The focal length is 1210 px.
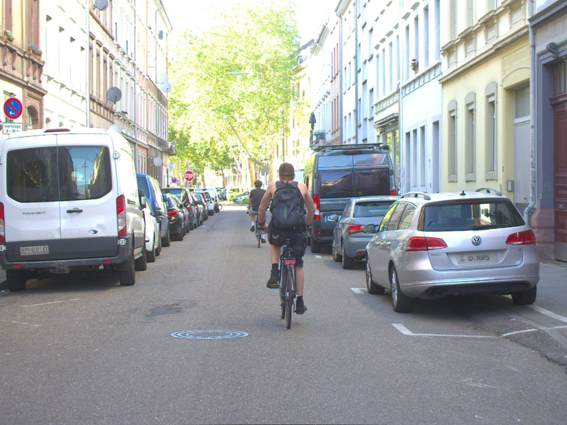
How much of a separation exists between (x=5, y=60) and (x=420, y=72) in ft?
51.9

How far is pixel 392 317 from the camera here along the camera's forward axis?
14.7 m

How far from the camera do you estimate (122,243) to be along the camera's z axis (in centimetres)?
1847

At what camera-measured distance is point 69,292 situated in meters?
18.7

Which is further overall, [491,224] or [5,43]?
[5,43]

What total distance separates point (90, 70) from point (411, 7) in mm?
12518

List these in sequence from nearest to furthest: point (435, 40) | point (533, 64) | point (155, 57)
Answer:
point (533, 64), point (435, 40), point (155, 57)

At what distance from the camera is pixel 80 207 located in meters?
18.5

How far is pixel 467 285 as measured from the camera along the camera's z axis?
14.3 meters

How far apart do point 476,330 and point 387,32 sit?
128ft

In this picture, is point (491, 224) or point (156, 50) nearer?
point (491, 224)

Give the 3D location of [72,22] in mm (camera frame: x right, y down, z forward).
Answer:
(-7161, -6412, 41216)

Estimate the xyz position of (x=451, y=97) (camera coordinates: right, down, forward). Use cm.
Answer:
(484, -327, 3492)

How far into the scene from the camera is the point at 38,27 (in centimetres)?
3501

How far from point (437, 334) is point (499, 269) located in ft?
5.35

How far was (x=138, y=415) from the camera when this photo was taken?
26.5ft

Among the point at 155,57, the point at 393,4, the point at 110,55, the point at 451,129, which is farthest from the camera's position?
the point at 155,57

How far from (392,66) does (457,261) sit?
3560 centimetres

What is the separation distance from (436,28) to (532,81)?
14.0 meters

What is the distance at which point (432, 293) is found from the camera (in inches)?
571

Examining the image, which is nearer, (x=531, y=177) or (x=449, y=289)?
(x=449, y=289)

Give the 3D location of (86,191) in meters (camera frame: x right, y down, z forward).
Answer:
(-3.01, -0.32, 18.49)

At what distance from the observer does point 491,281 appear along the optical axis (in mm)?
14341
